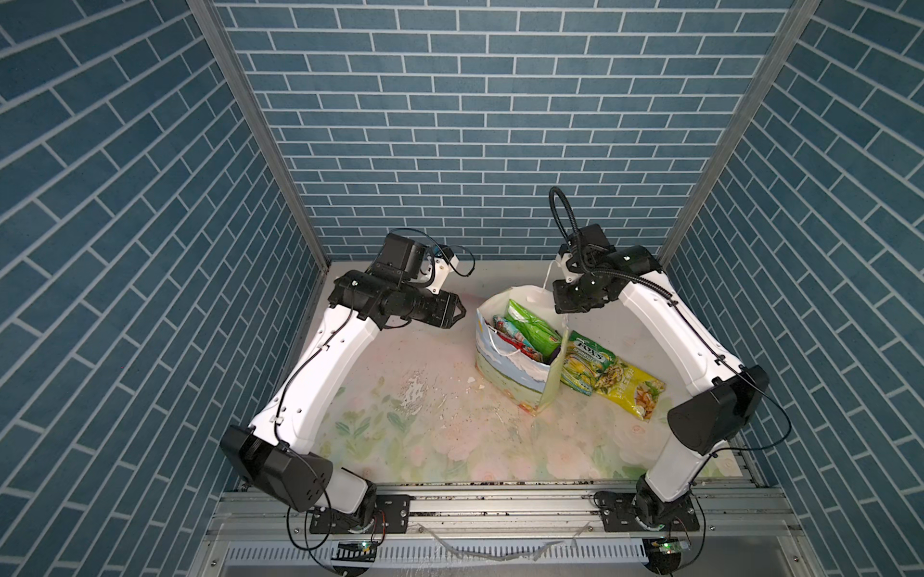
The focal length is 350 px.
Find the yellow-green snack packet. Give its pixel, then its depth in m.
(621, 382), 0.913 m
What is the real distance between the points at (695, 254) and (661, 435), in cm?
56.9
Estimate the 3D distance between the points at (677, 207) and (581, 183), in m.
0.334
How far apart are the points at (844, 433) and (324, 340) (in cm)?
91.2
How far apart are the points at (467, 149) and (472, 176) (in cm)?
8.4
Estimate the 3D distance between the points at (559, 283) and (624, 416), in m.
0.428
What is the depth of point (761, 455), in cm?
84.0
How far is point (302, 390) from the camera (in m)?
0.426
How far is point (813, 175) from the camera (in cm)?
71.0
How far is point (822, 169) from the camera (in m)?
0.685
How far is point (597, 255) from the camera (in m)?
0.613
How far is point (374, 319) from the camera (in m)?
0.481
